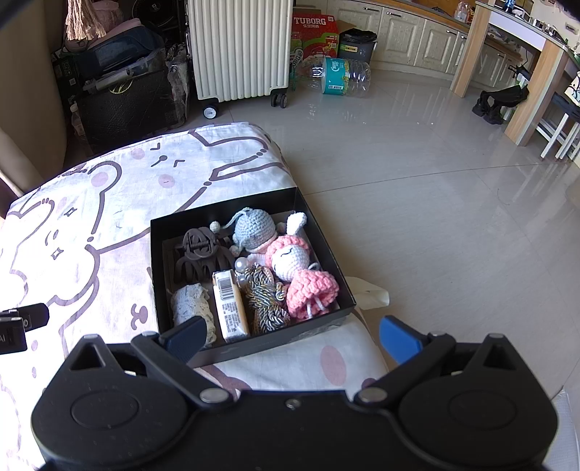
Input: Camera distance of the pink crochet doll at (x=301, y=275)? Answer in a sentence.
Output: The depth of the pink crochet doll at (x=301, y=275) is 0.300 m.
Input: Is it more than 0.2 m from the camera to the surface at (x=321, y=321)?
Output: yes
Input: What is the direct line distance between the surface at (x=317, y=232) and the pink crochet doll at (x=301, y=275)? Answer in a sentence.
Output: The 3D distance between the surface at (x=317, y=232) and the pink crochet doll at (x=301, y=275) comes to 0.058 m.
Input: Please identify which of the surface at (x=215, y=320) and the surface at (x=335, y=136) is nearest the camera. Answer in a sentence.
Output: Between the surface at (x=215, y=320) and the surface at (x=335, y=136), the one closer to the camera is the surface at (x=215, y=320).
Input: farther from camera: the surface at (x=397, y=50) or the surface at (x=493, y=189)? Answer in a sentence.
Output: Measured from the camera, the farther of the surface at (x=397, y=50) and the surface at (x=493, y=189) is the surface at (x=397, y=50).
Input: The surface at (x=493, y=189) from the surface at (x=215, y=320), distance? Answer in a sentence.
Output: The straight-line distance between the surface at (x=493, y=189) and the surface at (x=215, y=320) is 1.028 m.
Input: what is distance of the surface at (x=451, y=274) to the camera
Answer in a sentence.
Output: The z-distance from the camera to the surface at (x=451, y=274) is 0.583 m.
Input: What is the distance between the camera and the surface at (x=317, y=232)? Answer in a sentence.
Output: The depth of the surface at (x=317, y=232) is 0.321 m.
